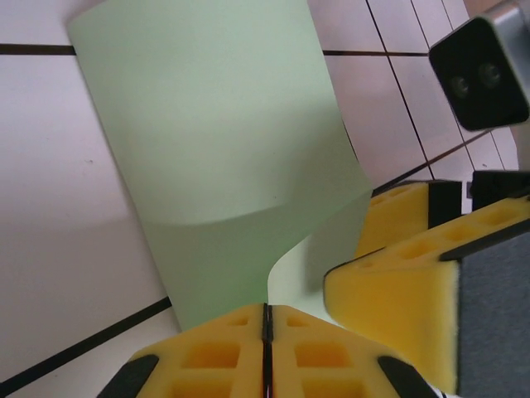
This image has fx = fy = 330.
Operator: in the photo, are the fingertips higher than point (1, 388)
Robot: yes
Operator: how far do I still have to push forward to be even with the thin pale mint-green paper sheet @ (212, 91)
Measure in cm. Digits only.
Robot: 8.9
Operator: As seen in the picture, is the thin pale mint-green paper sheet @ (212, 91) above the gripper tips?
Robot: yes
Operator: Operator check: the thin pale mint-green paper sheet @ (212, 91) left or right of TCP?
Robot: left
